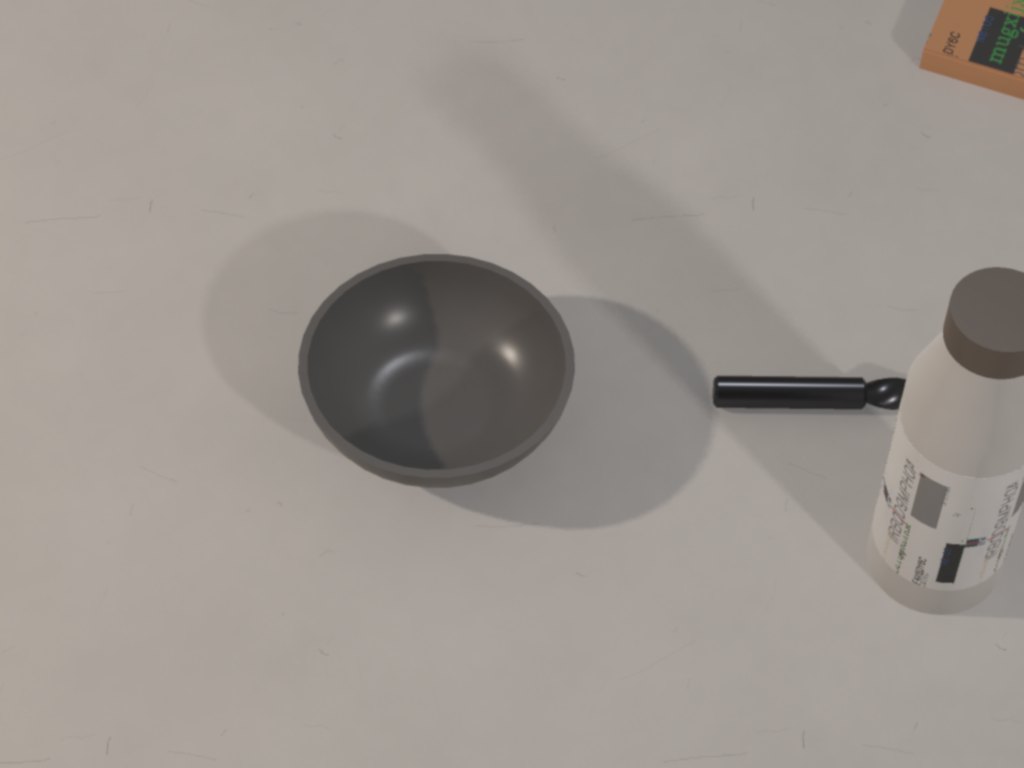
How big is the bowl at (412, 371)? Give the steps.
Physical size: about 8.9 cm
Opposite edges: (298, 371), (574, 371)
Size in pixels = 574 - 298 = 276 px
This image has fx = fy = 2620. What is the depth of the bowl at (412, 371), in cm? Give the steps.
Depth = focal length * physical size / size in pixels = 2620 * 8.9 / 276 = 84.5 cm
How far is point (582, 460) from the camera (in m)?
0.862
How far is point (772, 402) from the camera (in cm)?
86.8
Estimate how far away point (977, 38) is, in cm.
96.2
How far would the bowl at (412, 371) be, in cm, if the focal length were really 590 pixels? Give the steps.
Depth = focal length * physical size / size in pixels = 590 * 8.9 / 276 = 19.0 cm
